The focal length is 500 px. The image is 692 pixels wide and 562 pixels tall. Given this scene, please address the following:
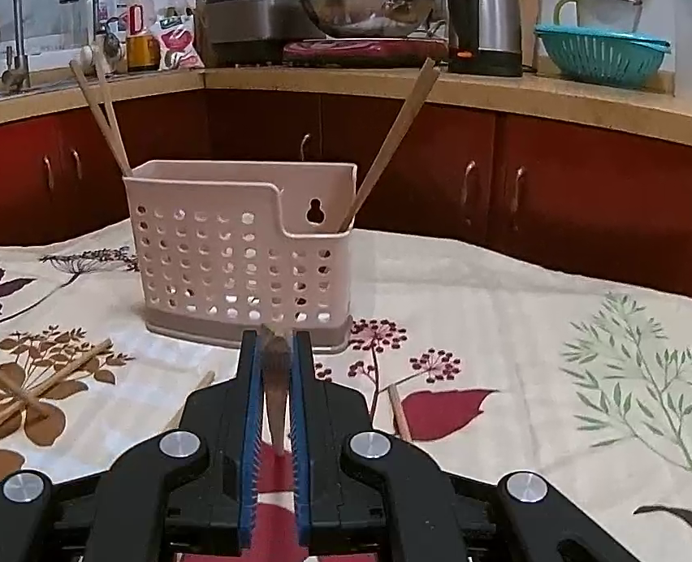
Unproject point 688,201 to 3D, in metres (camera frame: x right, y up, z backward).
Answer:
(0.470, 0.089, -0.559)

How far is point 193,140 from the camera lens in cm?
111.3

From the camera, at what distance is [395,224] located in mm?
880

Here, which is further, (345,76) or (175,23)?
(175,23)

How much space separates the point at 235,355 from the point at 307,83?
64.8 centimetres

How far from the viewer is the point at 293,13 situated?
44.57 inches

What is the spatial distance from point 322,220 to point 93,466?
0.875 feet

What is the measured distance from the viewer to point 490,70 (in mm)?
827

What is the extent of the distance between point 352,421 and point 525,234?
71.3 centimetres

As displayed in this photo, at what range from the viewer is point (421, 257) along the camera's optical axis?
2.044ft

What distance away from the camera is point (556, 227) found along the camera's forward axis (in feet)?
2.308

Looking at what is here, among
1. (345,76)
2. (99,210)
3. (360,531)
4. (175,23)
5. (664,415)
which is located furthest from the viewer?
(175,23)

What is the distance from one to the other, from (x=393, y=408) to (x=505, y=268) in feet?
1.011

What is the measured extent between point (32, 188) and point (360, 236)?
653 millimetres

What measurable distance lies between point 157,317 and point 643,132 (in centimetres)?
61.8

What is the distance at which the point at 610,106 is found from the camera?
0.572 m

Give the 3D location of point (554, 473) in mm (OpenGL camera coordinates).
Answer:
(138, -128, -292)

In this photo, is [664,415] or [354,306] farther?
[354,306]

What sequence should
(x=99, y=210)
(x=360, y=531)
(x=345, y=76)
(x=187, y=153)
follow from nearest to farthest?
(x=360, y=531)
(x=345, y=76)
(x=99, y=210)
(x=187, y=153)

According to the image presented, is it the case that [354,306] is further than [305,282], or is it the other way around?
[354,306]

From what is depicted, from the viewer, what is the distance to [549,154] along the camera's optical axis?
66.6 centimetres

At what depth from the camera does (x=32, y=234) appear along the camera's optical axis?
2.798ft

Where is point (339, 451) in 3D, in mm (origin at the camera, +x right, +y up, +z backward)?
(-1, -28, -78)
